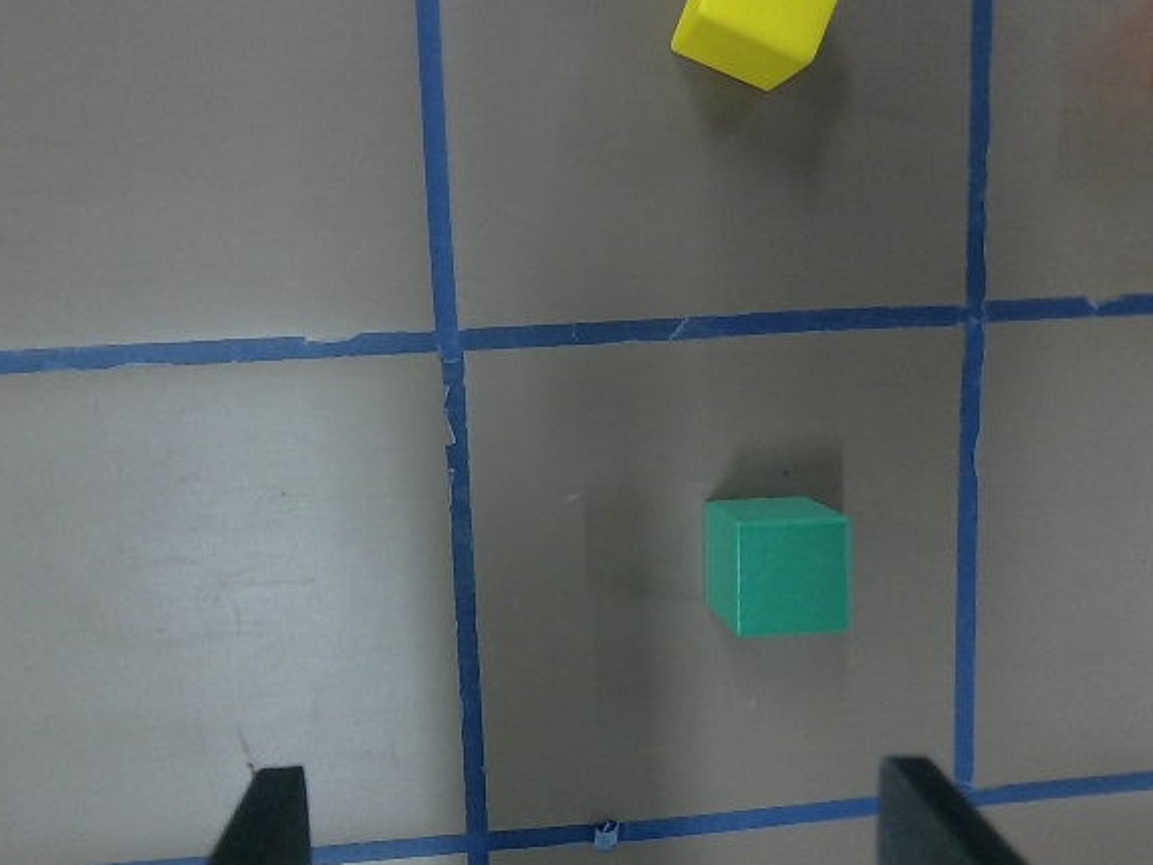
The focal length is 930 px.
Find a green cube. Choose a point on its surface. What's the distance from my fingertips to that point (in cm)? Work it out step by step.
Where the fingertips would meet: at (585, 782), depth ~ 16.0 cm
Green cube: at (781, 563), depth ~ 38.7 cm
Forward = object depth - fingertip depth = 38.7 - 16.0 = 22.7 cm
Right of the fingertips ~ 9.8 cm
Down from the fingertips ~ -0.9 cm
Straight-line distance = sqrt(forward**2 + right**2 + down**2) = sqrt(22.7**2 + 9.8**2 + (-0.9)**2) = 24.7 cm
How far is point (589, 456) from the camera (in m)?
0.426
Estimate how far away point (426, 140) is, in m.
0.402
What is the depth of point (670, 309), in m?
0.420
